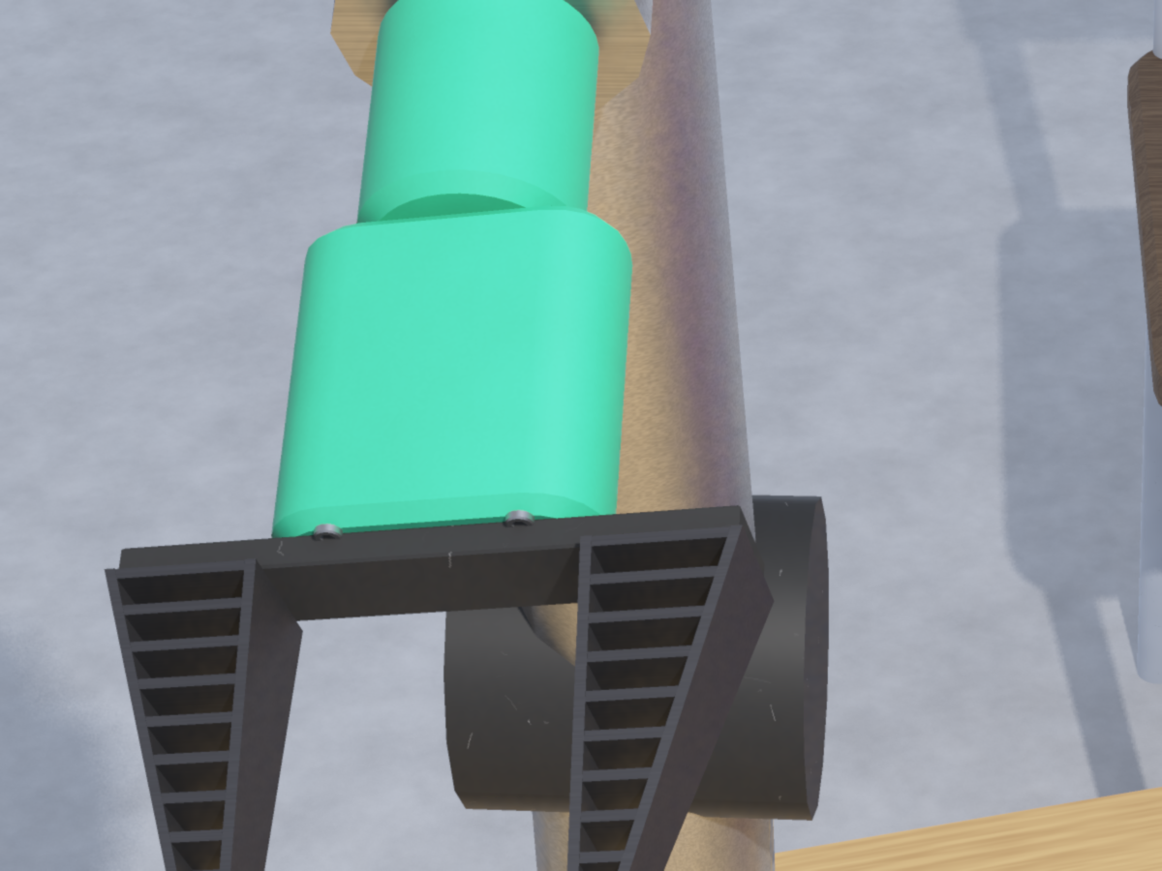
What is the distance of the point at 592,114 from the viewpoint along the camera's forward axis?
673 millimetres

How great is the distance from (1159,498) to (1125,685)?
148 millimetres

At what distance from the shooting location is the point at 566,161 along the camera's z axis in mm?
657

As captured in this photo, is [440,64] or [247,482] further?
[247,482]

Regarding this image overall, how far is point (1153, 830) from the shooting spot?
1.12 meters

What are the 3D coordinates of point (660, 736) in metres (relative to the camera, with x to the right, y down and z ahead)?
(0.013, 0.049, 0.589)

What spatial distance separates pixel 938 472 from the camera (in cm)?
267.4

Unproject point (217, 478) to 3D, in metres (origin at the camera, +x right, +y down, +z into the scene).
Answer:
(-0.272, 0.032, 2.726)

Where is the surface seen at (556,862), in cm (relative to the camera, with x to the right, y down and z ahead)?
(-0.6, 10.6, 90.5)

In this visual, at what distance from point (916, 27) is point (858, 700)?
1041 mm

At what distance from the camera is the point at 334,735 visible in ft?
8.01

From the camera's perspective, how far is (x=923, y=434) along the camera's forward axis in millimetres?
2721

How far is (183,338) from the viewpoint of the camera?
2909mm

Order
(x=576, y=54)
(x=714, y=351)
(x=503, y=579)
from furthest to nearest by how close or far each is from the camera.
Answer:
(x=714, y=351)
(x=576, y=54)
(x=503, y=579)

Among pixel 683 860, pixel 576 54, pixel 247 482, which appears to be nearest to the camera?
pixel 576 54

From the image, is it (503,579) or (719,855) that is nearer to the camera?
(503,579)

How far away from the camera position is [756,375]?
2.81m

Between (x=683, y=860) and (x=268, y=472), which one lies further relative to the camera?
(x=268, y=472)

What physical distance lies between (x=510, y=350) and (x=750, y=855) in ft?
0.99

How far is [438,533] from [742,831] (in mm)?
295

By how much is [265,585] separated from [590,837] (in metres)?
0.08

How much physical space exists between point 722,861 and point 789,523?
90 millimetres

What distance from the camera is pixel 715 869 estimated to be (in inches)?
35.27
